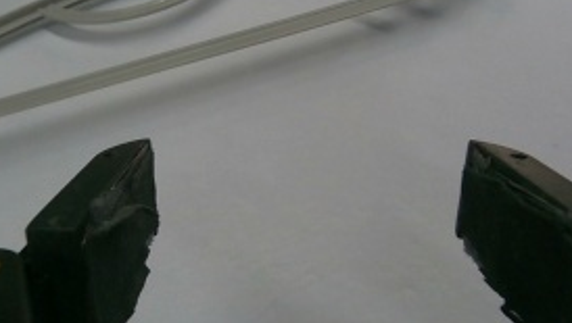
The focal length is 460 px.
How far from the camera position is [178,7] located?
262mm

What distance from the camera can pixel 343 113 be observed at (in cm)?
21.7

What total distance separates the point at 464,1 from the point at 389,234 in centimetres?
14.7

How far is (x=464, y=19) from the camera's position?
24.5cm

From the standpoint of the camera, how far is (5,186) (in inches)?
8.10

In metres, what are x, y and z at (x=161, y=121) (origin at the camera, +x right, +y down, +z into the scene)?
(-0.061, -0.020, 0.220)

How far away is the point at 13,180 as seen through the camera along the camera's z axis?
0.207 metres

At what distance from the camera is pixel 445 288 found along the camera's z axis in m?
0.176

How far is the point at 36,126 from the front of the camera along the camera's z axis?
222mm

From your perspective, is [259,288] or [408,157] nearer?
[259,288]

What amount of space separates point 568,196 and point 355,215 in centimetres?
11.8

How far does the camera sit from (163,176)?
20.5 cm

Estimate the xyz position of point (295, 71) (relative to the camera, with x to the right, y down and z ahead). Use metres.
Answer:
(0.005, -0.046, 0.232)

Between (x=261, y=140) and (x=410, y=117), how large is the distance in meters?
0.070

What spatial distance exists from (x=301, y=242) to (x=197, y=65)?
11.2cm

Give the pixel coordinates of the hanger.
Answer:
(172, 19)

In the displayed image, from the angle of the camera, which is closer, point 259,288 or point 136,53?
point 259,288

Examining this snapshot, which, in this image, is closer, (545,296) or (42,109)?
(545,296)
